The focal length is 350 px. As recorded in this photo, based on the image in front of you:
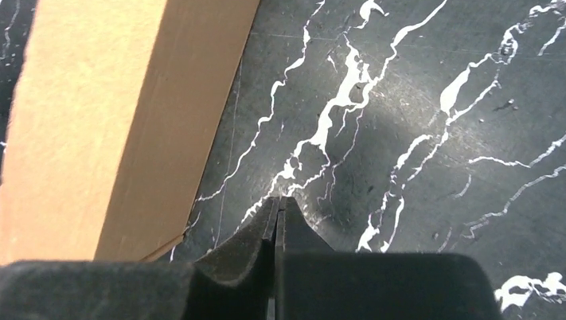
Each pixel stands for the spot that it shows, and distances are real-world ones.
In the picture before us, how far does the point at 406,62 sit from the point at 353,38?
1.36 inches

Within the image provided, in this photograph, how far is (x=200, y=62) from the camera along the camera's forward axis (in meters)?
0.17

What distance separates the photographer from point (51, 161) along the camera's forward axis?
145 millimetres

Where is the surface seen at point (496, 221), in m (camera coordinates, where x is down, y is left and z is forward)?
(0.036, -0.126, 0.197)

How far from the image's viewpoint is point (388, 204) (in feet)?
0.69

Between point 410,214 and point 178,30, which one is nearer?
point 178,30

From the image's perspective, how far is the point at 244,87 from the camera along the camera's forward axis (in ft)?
0.74

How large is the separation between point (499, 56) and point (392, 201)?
0.334 feet

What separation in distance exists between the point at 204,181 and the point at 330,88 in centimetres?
10.5

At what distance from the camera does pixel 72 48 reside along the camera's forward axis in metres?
0.14

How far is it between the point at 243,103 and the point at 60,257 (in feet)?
0.43

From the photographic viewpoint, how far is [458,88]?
19.5 cm

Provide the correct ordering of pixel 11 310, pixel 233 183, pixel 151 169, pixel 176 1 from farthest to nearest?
1. pixel 233 183
2. pixel 151 169
3. pixel 176 1
4. pixel 11 310

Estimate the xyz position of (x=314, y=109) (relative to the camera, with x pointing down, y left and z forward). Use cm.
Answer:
(-3.1, -2.0, 21.5)

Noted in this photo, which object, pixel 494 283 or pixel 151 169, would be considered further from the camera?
pixel 494 283

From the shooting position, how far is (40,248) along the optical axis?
15.1cm

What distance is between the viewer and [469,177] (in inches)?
7.81

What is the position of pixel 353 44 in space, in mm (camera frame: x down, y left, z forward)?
(-69, -42, 206)

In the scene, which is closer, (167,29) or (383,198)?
(167,29)

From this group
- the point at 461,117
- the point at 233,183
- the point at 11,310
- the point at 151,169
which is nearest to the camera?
the point at 11,310

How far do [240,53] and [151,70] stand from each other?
0.283 ft

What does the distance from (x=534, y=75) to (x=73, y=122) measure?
230 mm

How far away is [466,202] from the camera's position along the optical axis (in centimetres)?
20.0
